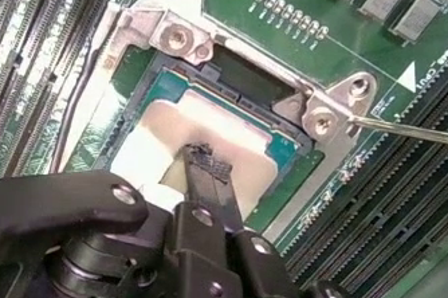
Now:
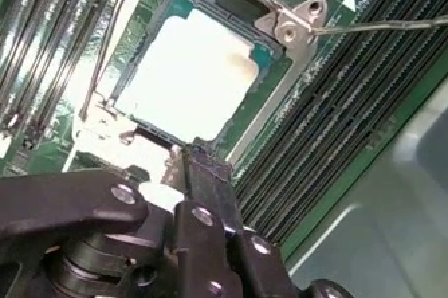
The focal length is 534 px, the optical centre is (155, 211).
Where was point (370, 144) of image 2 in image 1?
[427, 258]
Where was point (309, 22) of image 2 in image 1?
[349, 107]
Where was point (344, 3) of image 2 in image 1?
[399, 81]
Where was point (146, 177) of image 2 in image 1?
hidden
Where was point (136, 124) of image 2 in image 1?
hidden
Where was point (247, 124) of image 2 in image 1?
[261, 231]
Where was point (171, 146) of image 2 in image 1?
hidden
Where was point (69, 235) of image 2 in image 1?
on the gripper
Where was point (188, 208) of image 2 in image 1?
on the gripper
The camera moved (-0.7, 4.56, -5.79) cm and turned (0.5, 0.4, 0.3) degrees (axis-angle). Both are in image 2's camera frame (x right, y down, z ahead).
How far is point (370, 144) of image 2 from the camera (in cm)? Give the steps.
In image 1: (427, 258)
Lens distortion: small
Without the rotation = (427, 258) rotated by (-0.5, -0.4, -0.3) degrees = (423, 261)
Shift in y = 261 − 144 = 117 px
Pixels from centre = 261 − 211 = 50 px
Depth = (focal length × move down − pixels from centre × move ahead) ÷ shift = (534 × 4.56 − 50 × (-5.79)) ÷ 117 = (2435.04 − (-289.5)) ÷ 117 = 2724.54 ÷ 117 = 23.3 cm
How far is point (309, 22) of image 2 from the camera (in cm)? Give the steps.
In image 1: (349, 107)
Lens distortion: small
Without the rotation = (349, 107) rotated by (-0.5, -0.4, -0.3) degrees = (344, 111)
Shift in y = 111 − 22 = 89 px
Pixels from centre = 111 − 211 = -100 px
Depth = (focal length × move down − pixels from centre × move ahead) ÷ shift = (534 × 4.56 − (-100) × (-5.79)) ÷ 89 = (2435.04 − 579) ÷ 89 = 1856.04 ÷ 89 = 20.9 cm
